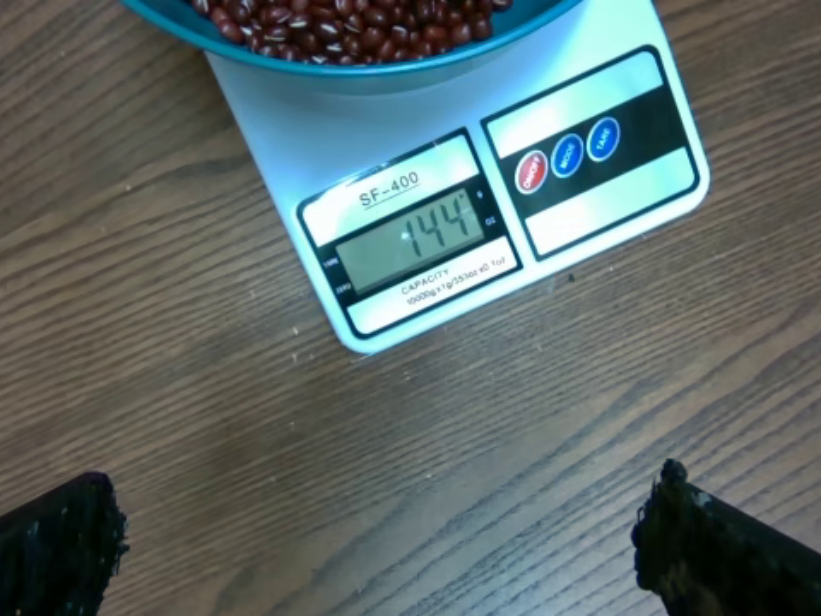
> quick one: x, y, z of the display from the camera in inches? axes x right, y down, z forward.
(0.5, -1.1, 8.1)
